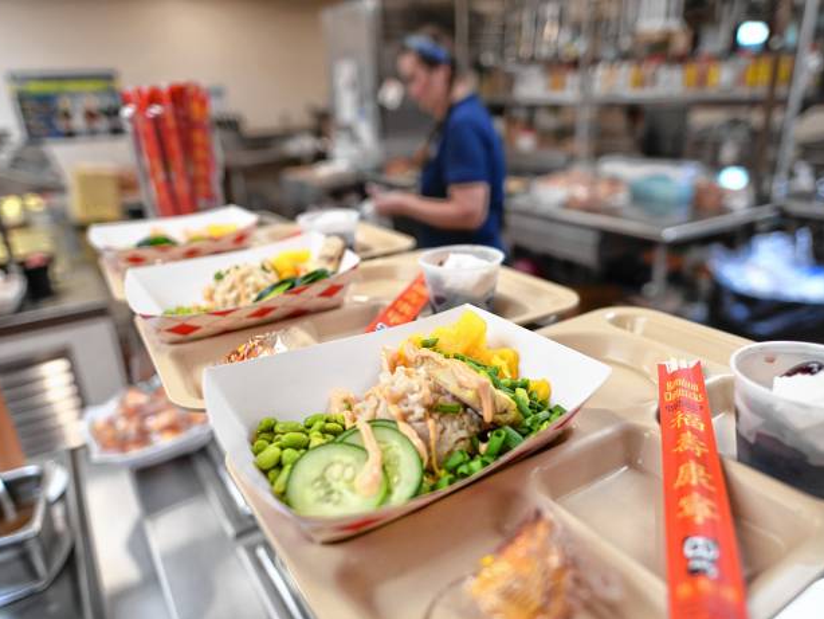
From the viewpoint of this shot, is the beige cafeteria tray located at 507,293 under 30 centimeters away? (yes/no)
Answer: no
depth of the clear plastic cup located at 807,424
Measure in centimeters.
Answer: roughly 28.3 centimeters
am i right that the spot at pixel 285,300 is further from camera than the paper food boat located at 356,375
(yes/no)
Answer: yes
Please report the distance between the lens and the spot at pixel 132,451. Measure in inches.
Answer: roughly 22.1 inches
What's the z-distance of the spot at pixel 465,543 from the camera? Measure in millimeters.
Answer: roughly 282 millimeters
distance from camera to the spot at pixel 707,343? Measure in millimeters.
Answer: roughly 427 millimeters
